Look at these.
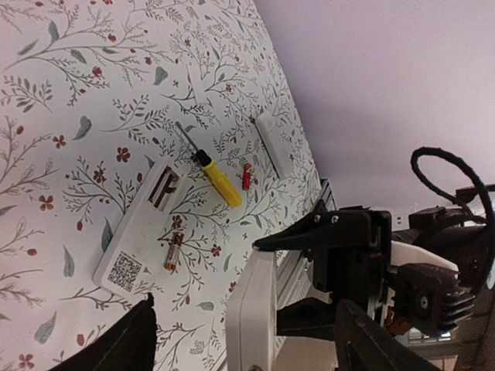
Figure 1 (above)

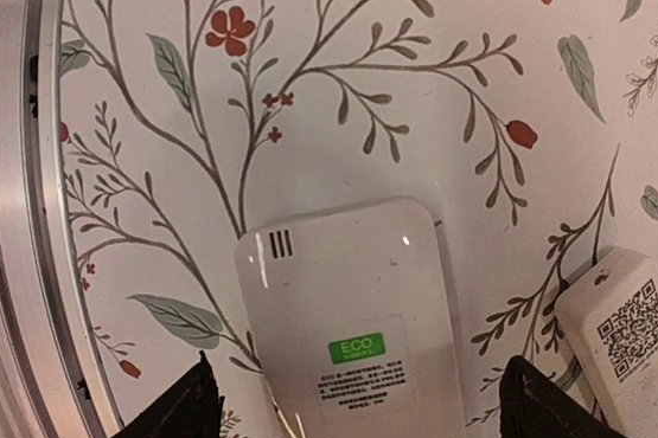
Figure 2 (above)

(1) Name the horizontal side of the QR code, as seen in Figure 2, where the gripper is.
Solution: Left.
